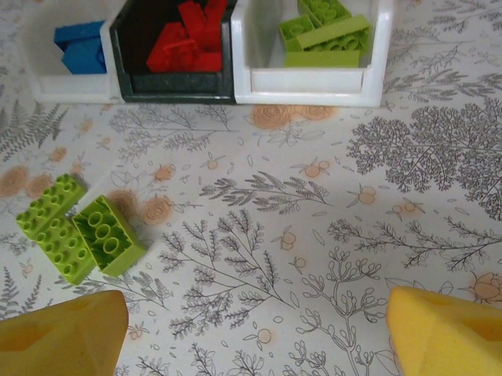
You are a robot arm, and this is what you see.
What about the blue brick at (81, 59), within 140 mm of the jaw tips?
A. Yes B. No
B. No
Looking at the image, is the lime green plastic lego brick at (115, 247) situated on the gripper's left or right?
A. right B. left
B. left
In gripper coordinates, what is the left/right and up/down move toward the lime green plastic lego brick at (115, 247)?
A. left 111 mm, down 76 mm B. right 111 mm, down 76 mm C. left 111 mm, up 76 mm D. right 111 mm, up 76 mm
A. left 111 mm, down 76 mm
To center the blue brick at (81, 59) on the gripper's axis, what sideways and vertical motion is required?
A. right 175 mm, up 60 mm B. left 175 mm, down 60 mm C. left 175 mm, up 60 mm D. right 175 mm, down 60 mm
C. left 175 mm, up 60 mm
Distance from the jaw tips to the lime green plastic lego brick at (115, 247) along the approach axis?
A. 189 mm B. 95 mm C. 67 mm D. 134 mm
D. 134 mm
